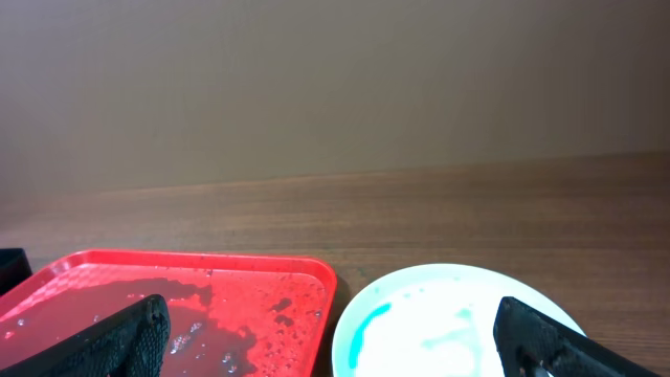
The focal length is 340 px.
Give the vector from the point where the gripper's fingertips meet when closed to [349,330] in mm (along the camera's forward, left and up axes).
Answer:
(195, -15, -88)

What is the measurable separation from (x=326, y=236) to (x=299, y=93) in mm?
261

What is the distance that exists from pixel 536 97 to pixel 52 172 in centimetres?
94.7

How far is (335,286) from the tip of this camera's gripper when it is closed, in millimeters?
258

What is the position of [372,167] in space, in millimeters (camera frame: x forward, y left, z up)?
(625, -74, 37)

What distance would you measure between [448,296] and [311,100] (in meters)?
0.393

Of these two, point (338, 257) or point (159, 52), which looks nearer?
point (338, 257)

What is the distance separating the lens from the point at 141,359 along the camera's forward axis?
0.082m

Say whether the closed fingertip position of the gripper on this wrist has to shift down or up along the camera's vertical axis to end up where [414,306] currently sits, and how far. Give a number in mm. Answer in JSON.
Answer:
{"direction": "down", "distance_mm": 76}

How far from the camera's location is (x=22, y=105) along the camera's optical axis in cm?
65.4

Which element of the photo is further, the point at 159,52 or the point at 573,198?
the point at 159,52

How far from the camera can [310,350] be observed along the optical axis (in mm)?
294

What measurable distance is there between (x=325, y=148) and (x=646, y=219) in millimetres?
459

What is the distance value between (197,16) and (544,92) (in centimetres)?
57.0

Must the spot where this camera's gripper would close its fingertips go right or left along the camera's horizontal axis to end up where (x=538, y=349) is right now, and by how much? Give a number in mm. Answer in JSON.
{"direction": "right", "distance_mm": 47}

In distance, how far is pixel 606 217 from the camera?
0.415 m

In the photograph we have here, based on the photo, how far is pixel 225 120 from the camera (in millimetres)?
618

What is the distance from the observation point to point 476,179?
550 mm

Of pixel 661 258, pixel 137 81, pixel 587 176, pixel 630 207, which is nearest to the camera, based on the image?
pixel 661 258

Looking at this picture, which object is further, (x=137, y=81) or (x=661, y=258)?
(x=137, y=81)

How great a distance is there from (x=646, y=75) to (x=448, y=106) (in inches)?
11.39

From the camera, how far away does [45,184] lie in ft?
2.411

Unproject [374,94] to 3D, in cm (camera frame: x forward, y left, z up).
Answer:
(56.6, -7.0, 15.4)

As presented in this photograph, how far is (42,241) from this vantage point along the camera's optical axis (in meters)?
0.549

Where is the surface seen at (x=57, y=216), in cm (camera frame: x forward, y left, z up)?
(63.3, 51.8, -5.5)

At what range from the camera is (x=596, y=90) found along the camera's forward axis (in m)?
0.527

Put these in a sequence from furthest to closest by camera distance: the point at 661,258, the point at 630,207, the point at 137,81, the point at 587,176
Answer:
the point at 137,81 > the point at 587,176 > the point at 630,207 > the point at 661,258
